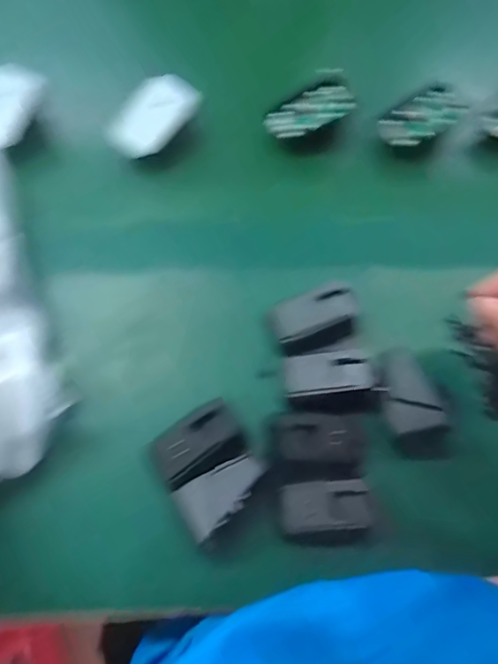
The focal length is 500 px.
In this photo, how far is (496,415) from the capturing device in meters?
0.384

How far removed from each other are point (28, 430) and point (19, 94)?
30.4 cm

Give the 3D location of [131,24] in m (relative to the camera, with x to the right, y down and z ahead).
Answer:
(-0.178, -0.464, 0.752)

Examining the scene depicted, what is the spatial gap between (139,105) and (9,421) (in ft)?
0.915

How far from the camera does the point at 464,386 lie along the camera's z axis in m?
0.394

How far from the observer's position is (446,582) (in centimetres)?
24.5

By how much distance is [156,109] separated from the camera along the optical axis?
42.2 cm

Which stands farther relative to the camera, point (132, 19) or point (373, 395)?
point (132, 19)

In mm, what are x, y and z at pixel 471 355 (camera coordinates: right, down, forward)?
(177, 19, 396)

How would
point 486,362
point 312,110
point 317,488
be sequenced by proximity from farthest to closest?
1. point 312,110
2. point 486,362
3. point 317,488

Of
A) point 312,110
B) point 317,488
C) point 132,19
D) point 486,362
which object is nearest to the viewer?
point 317,488

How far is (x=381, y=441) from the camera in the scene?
380mm

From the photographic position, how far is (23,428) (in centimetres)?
33.0

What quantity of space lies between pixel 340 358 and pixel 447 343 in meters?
0.102

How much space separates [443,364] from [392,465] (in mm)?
92

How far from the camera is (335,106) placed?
1.440ft

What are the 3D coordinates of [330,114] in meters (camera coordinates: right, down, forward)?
(0.072, -0.192, 0.441)

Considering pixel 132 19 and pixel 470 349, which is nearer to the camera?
pixel 470 349

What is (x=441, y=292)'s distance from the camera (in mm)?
473

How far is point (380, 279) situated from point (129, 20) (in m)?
0.584

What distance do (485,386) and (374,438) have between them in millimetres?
97

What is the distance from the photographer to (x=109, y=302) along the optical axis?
39.6 centimetres

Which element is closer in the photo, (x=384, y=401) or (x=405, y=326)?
(x=384, y=401)
